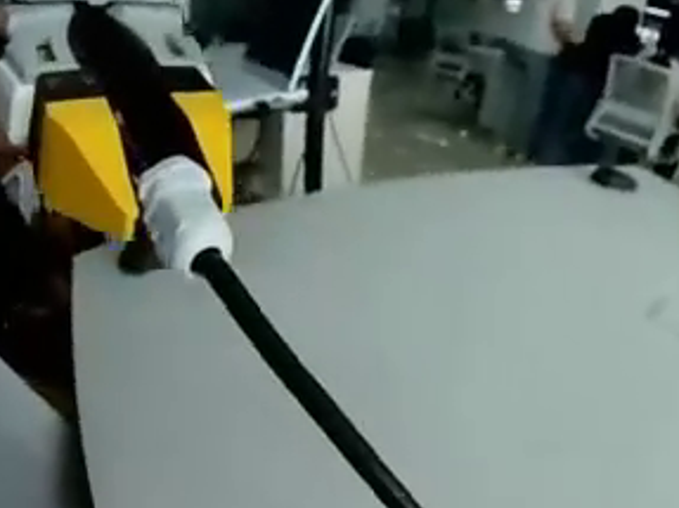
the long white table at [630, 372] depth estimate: 39.4 cm.
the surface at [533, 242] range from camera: 62.8 cm.
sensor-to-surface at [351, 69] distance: 206.1 cm.
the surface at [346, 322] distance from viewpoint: 46.2 cm.
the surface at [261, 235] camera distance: 62.5 cm.
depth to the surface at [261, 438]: 33.9 cm.
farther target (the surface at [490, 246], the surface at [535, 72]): The surface at [535, 72].
